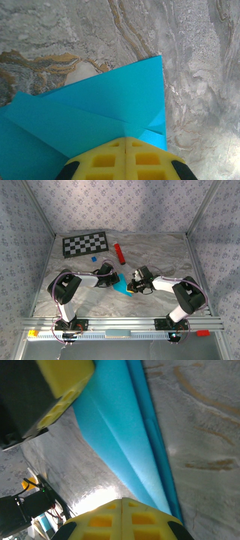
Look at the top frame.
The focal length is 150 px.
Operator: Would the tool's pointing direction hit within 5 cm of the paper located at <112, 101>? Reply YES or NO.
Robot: YES
